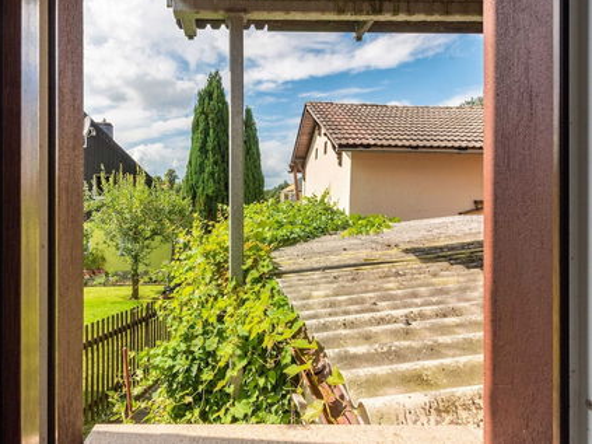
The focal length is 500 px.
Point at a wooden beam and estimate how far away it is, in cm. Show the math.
Location: (330, 10)
Endpoints: (174, 10), (482, 13)
Size in the image = √((482 − 174)² + (13 − 10)²) = 308 px
Real size ≈ 283.1 cm
Depth = focal length × real size ÷ size in the image = 500 × 283.1 ÷ 308 = 459.6 cm
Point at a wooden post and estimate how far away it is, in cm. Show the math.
Location: (237, 146)
Endpoints: (237, 14), (237, 280)
Size in the image = 280 − 14 = 266 px
Real size ≈ 241.3 cm
Depth = focal length × real size ÷ size in the image = 500 × 241.3 ÷ 266 = 453.6 cm
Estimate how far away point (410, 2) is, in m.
4.607
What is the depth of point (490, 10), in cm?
161.4
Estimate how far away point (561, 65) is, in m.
1.412
